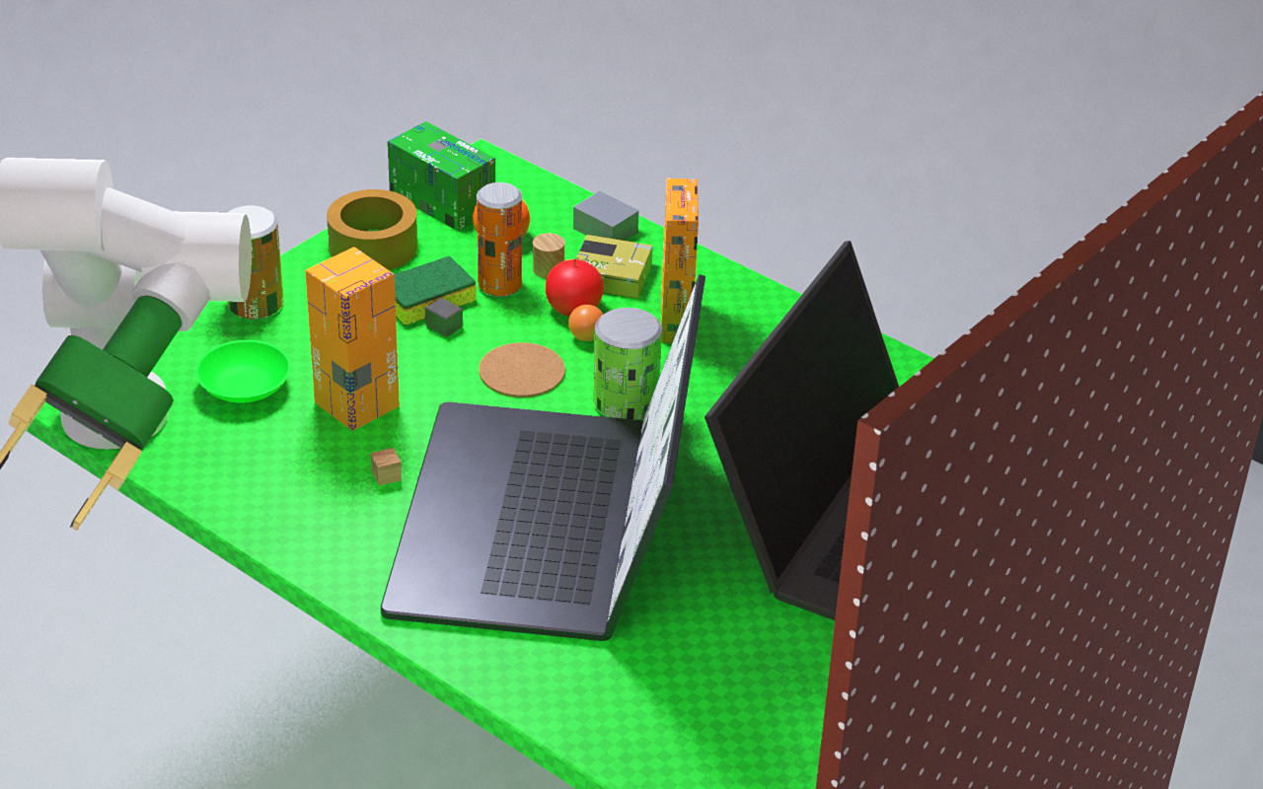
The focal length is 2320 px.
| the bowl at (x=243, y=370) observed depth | 9 feet. |
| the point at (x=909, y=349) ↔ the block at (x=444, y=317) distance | 2 feet. |
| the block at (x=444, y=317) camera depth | 9 feet. |
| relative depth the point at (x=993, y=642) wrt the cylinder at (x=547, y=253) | -2 feet. |
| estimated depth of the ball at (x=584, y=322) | 9 feet. |
